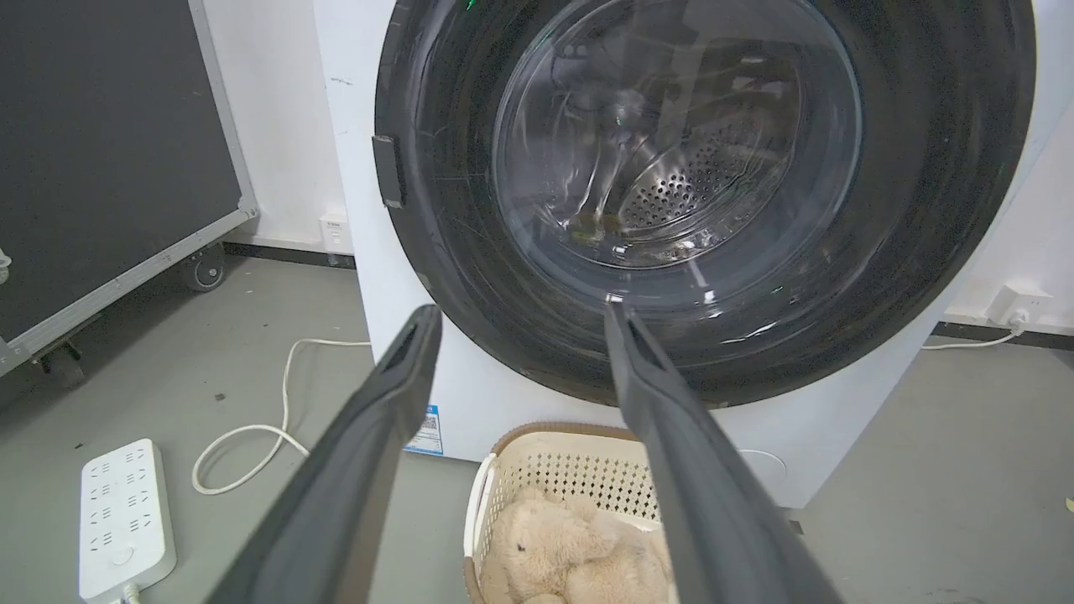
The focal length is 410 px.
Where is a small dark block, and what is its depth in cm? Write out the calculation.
Pixel: (387, 173)
Edge pixels: (382, 135), (395, 208)
Size in the image = sqrt((395 - 382)^2 + (208 - 135)^2) = 74 px
True size ≈ 6.2 cm
Depth = focal length * true size / size in the image = 410 * 6.2 / 74 = 34.4 cm
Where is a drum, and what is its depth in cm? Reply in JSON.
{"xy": [697, 177], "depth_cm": 39.4}
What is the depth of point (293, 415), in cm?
71.3
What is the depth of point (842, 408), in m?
0.458
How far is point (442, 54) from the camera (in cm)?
31.2
